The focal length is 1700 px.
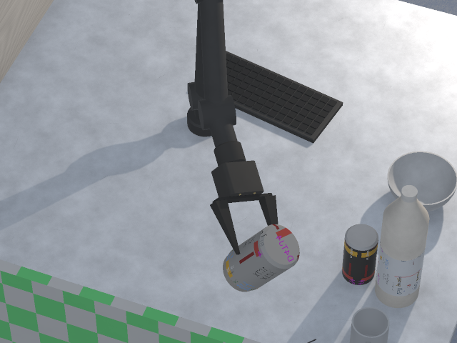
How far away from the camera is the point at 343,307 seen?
11.074ft

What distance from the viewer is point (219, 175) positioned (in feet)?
10.60

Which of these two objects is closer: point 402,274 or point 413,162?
point 402,274

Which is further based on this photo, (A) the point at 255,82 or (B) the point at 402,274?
(A) the point at 255,82

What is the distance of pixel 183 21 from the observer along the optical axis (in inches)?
153.32

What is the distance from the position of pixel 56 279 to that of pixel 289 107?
1.09 m

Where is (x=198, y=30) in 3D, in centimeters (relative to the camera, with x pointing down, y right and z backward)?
(-28.1, -5.9, -338.5)

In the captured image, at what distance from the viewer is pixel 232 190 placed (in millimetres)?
3208

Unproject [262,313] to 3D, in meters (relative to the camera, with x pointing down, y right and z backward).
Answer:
(0.280, 0.067, -3.366)

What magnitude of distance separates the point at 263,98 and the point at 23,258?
0.65 meters

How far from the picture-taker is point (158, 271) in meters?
3.43

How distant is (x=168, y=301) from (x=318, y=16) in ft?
2.85

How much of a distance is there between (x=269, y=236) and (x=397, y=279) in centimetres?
31.0

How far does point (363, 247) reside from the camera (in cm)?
331.8

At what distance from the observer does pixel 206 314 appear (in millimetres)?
3364

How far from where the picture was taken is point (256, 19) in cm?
389.7
